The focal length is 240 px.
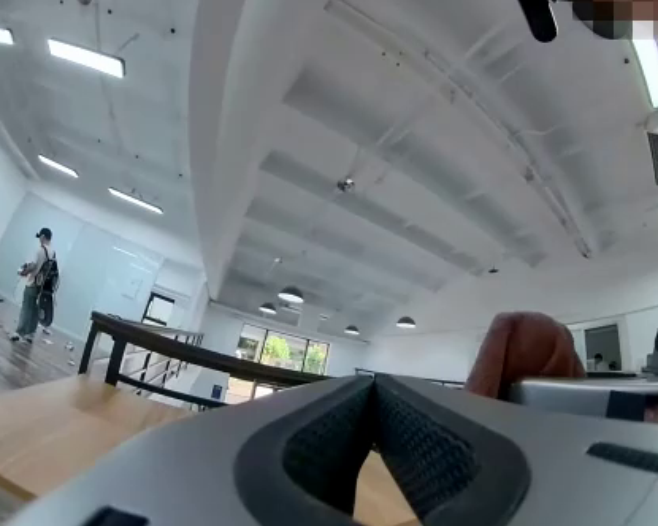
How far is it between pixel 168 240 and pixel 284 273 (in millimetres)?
3160

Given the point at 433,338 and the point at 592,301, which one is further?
the point at 433,338

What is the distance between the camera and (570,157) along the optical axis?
183.0 centimetres

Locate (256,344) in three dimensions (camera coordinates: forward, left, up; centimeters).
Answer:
(702.0, 221.5, -242.9)

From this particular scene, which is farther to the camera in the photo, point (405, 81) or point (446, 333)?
point (446, 333)

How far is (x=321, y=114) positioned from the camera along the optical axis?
8.503 ft

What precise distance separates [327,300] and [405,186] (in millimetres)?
5065

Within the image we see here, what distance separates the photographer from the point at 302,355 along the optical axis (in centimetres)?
719.4

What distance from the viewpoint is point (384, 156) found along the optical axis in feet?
9.488

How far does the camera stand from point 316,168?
11.633ft

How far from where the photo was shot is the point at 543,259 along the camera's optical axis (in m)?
3.848

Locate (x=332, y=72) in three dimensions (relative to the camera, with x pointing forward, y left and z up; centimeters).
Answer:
(206.4, 3.4, 194.7)

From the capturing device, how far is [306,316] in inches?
290.78

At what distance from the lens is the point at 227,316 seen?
23.104ft

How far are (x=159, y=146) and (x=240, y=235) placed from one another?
2.697 m

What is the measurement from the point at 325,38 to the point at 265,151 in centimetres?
190.0

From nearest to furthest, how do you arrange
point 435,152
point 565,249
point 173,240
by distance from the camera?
1. point 435,152
2. point 565,249
3. point 173,240

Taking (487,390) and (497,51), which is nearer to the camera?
(487,390)

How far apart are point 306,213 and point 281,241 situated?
1.292 metres

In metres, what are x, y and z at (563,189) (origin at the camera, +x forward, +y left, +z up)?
(2.247, -3.170, 1.022)

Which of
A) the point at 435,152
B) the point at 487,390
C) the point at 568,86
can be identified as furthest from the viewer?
the point at 435,152

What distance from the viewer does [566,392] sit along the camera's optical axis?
0.069m

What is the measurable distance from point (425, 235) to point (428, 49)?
10.826 feet
